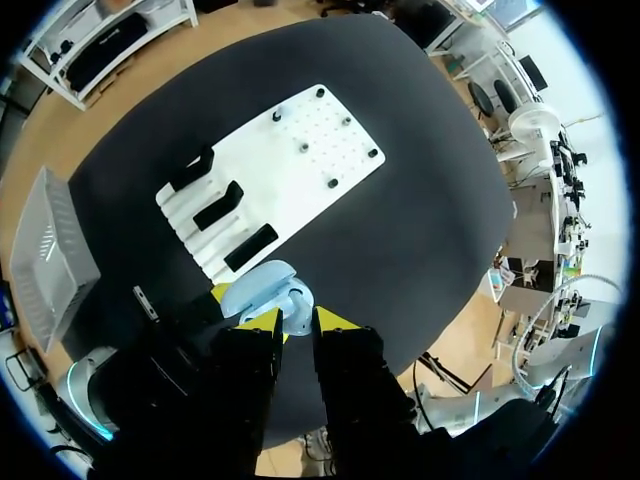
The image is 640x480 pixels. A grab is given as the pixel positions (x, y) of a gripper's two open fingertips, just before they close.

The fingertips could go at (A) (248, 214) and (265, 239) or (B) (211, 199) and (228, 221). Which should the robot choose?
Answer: B

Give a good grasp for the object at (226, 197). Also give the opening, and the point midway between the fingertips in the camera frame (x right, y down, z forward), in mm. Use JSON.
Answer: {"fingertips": [[211, 195], [231, 222]], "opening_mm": 42, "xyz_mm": [-102, -29, 238]}

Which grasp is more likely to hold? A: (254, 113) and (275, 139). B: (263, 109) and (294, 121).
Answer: B

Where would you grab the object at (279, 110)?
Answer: [[268, 110], [288, 119]]

